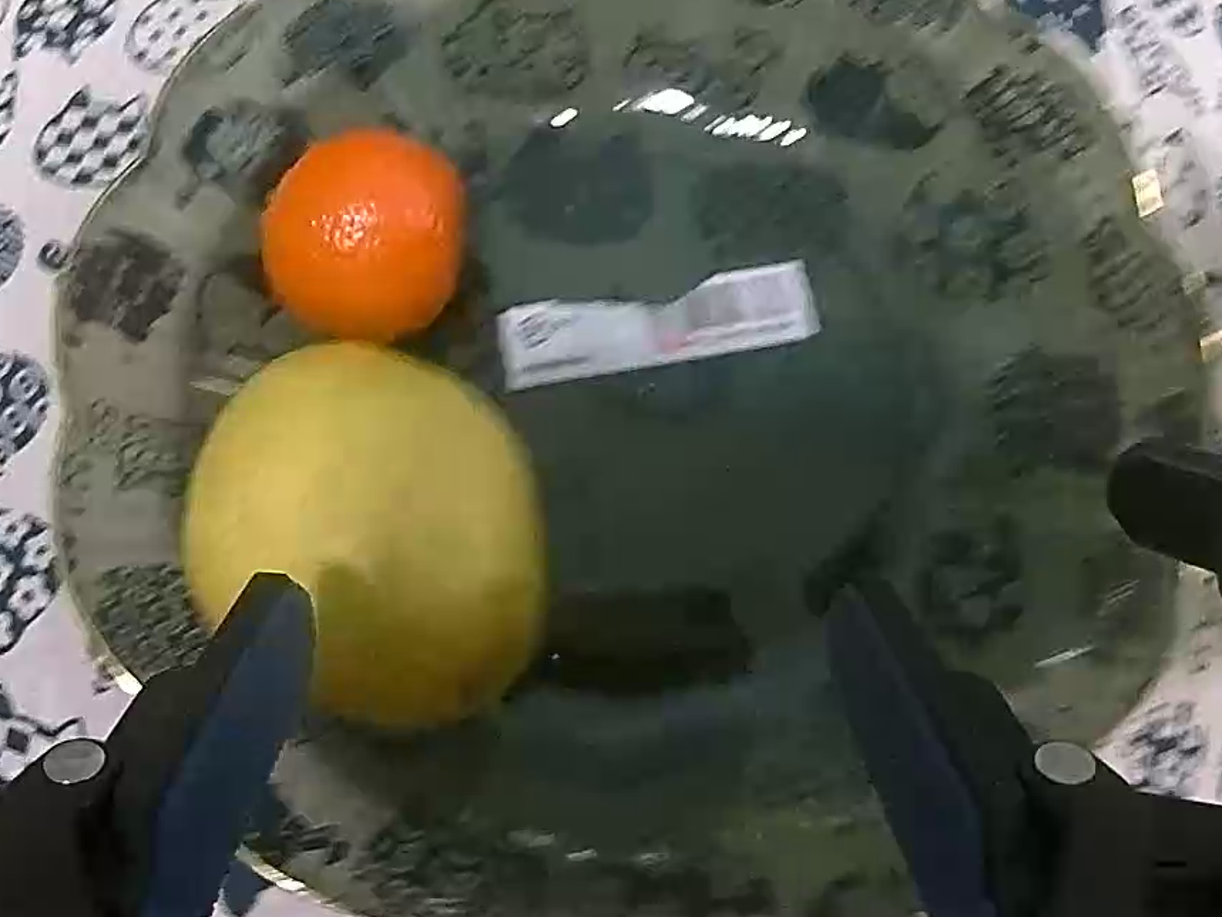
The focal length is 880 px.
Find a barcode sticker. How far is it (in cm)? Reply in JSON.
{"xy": [741, 311], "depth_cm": 21.4}
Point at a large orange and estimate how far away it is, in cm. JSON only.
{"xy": [361, 227], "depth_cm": 18.3}
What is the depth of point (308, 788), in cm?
16.8
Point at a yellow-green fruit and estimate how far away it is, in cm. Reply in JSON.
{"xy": [353, 472], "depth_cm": 14.3}
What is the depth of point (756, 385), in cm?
20.8
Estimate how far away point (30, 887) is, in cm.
5.3
